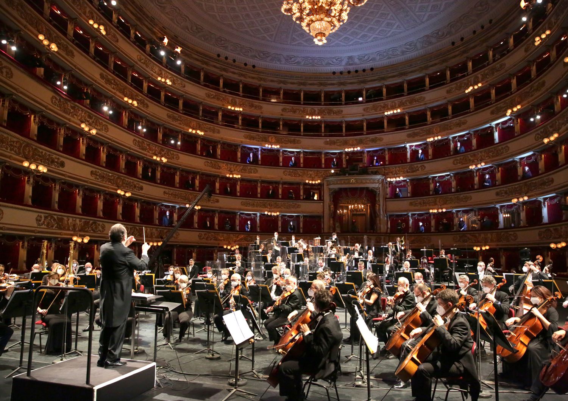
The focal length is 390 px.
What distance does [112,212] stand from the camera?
22.8 metres

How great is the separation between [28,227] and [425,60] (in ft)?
95.9

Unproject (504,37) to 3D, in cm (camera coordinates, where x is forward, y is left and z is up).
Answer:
(2609, -1489, 1098)

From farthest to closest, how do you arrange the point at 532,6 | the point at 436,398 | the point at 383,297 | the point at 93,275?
the point at 532,6 > the point at 93,275 > the point at 383,297 > the point at 436,398

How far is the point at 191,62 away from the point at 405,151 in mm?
18519

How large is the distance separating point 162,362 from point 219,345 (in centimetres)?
175

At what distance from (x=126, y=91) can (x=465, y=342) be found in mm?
23557

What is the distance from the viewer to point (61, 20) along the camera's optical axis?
63.1 feet

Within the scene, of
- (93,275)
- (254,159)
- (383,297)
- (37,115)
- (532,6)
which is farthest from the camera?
(254,159)

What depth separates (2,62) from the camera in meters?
14.6

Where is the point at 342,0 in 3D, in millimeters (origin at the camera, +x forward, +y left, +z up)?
(24922, -3764, 12877)

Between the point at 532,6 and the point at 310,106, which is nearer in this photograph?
the point at 532,6

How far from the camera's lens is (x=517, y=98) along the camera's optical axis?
23.2 m

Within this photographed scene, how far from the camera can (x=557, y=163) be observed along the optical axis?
2077 cm

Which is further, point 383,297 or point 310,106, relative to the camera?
point 310,106

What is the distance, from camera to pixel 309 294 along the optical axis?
30.0 feet

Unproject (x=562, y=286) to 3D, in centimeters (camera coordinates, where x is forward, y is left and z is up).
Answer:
(1742, -1253, -389)

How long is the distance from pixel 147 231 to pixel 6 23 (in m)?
12.9

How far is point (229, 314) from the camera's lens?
5.86 m

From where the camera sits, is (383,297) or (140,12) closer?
(383,297)

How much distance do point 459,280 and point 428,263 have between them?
9372mm

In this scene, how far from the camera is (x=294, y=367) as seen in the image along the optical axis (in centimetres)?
508

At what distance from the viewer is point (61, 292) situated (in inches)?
305
